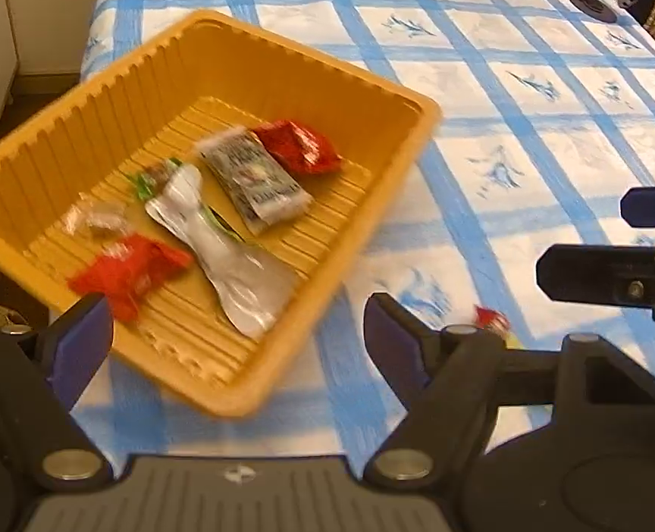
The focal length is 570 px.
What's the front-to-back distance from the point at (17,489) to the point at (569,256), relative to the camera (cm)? 12.2cm
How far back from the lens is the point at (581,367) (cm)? 8.7cm
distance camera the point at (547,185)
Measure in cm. 46.2cm
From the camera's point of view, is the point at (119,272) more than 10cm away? yes
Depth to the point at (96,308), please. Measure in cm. 12.1cm
